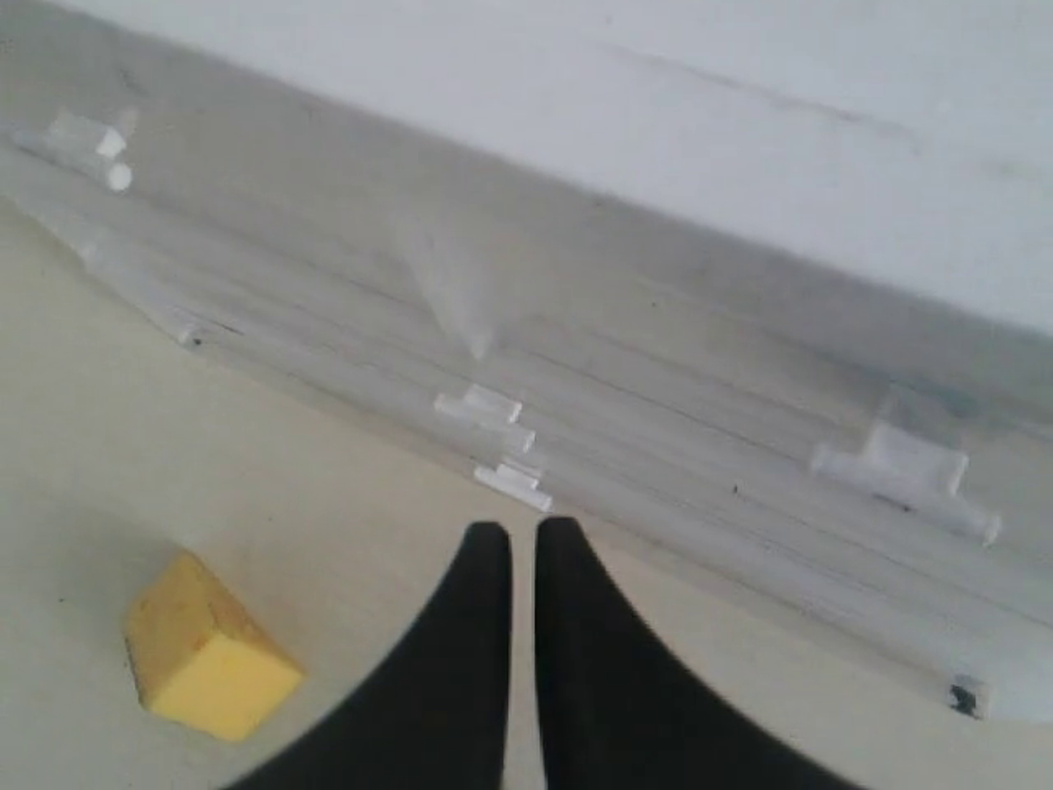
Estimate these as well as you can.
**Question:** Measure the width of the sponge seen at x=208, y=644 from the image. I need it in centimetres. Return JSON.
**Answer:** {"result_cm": 7.0}

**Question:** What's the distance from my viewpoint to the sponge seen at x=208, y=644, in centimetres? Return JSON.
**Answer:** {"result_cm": 26.7}

